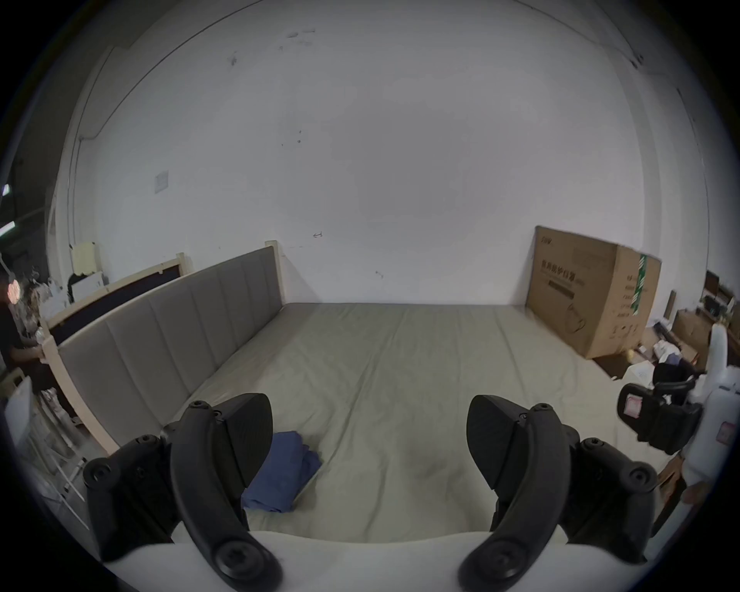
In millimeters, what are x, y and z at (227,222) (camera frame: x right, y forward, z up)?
(-904, 1144, 468)

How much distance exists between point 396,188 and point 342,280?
0.573 meters

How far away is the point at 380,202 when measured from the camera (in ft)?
3.446

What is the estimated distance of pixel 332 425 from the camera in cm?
48.4

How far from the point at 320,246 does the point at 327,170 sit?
41.5 centimetres

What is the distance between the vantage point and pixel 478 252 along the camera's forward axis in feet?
3.550

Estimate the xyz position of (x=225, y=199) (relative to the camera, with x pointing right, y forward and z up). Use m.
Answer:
(-0.905, 1.089, 0.613)

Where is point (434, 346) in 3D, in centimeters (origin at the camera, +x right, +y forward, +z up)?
(24.6, 80.6, -19.1)

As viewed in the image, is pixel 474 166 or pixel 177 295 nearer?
pixel 177 295

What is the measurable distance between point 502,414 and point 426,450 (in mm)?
457

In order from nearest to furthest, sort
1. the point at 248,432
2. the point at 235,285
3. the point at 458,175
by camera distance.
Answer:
the point at 248,432 → the point at 235,285 → the point at 458,175

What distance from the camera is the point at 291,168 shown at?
1.013 m

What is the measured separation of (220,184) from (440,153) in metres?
1.313

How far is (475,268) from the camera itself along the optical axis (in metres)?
1.116

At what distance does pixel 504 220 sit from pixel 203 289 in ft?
4.651

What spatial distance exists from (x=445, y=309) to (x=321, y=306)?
67.6 cm

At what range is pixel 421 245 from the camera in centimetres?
110.6

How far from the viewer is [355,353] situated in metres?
0.786

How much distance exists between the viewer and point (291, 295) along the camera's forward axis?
4.199 feet

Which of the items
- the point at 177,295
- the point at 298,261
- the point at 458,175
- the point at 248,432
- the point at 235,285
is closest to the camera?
the point at 248,432

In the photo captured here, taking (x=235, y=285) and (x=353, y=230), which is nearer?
(x=235, y=285)

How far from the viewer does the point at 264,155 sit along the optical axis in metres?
0.988

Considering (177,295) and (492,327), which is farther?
(492,327)
